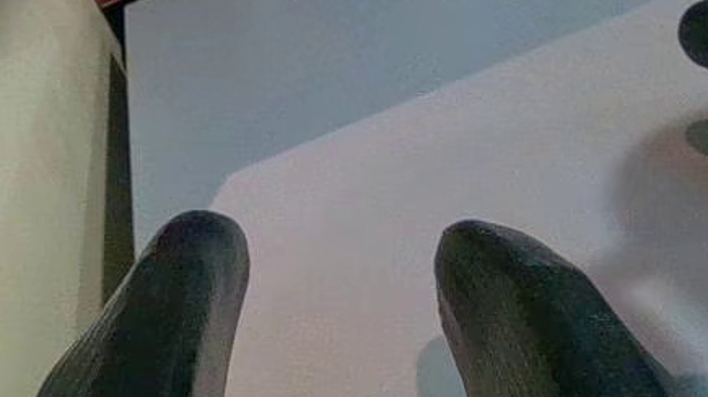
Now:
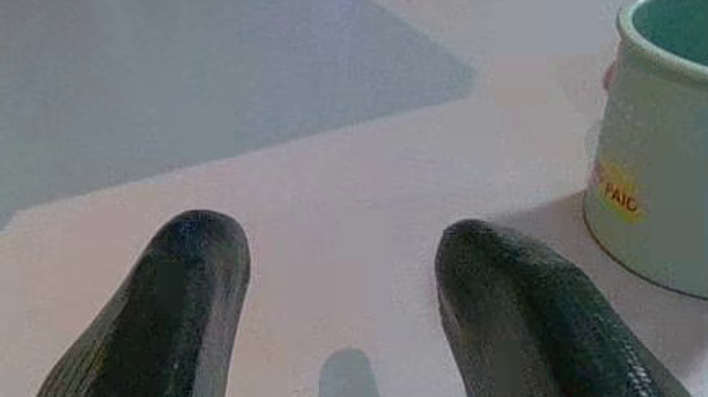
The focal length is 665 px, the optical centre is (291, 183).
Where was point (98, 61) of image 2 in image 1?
[264, 38]
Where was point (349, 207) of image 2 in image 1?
[531, 128]
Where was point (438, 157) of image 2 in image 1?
[618, 67]
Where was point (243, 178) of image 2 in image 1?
[420, 118]
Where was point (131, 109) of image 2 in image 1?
[303, 75]
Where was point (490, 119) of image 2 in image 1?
[671, 21]
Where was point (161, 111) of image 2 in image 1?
[331, 72]
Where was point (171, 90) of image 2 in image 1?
[337, 52]
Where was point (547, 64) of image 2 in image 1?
out of view
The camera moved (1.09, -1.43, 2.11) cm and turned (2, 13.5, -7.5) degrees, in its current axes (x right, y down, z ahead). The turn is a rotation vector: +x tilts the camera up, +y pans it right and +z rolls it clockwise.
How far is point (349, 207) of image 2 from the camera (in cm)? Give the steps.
Match in image 1: (531, 128)
Lens distortion: small
Without the rotation = (531, 128) rotated by (-2, -13.5, 7.5) degrees = (368, 174)
Disparity in y = 174 − 207 = -33 px
Pixels from centre = 174 − 183 = -9 px
Depth = (focal length × move down − pixels from centre × move ahead) ÷ disparity = (665 × (-1.43) − (-9) × 2.11) ÷ (-33) = (-950.95 − (-18.99)) ÷ (-33) = -931.96 ÷ (-33) = 28.2 cm
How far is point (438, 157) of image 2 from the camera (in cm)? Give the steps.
Match in image 1: (618, 67)
Lens distortion: small
Without the rotation = (618, 67) rotated by (-2, -13.5, 7.5) degrees = (450, 129)
Disparity in y = 129 − 157 = -28 px
Pixels from centre = 129 − 183 = -54 px
Depth = (focal length × move down − pixels from centre × move ahead) ÷ disparity = (665 × (-1.43) − (-54) × 2.11) ÷ (-28) = (-950.95 − (-113.94)) ÷ (-28) = -837.01 ÷ (-28) = 29.9 cm
